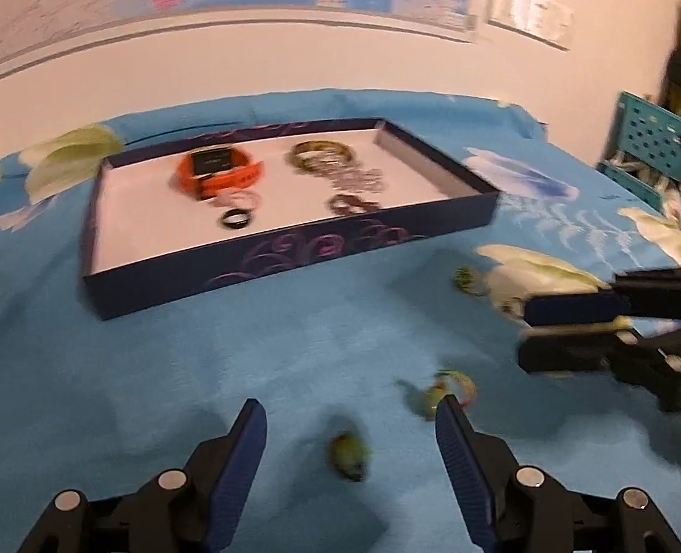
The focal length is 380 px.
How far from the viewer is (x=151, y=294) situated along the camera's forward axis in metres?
0.188

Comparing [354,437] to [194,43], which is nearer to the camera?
[354,437]

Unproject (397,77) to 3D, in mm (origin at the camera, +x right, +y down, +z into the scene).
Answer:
(77, -282, 476)

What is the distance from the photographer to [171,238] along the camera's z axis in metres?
0.240

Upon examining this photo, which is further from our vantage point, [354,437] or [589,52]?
[589,52]

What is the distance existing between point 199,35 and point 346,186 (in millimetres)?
249

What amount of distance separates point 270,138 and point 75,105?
229 millimetres

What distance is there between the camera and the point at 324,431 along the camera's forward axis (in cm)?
14.8

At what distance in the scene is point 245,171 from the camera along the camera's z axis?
0.954 feet

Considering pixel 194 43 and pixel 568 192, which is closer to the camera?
pixel 194 43

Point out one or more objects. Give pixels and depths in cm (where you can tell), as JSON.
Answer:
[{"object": "black ring", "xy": [238, 216]}, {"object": "bangle", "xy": [318, 155]}, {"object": "orange watch", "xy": [218, 170]}, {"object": "teal chair", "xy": [648, 133], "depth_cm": 69.1}, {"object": "dark blue tray", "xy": [285, 259], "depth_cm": 22.0}, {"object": "green-gold ring", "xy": [466, 281]}]

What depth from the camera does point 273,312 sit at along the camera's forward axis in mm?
198

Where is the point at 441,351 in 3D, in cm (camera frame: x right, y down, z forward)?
(5.2, 3.8, 18.7)

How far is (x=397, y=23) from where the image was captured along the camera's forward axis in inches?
16.63

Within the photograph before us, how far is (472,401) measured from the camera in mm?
163

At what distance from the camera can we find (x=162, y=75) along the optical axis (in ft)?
1.118

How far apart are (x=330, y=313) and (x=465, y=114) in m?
0.474

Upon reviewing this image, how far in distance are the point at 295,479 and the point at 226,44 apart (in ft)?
1.382
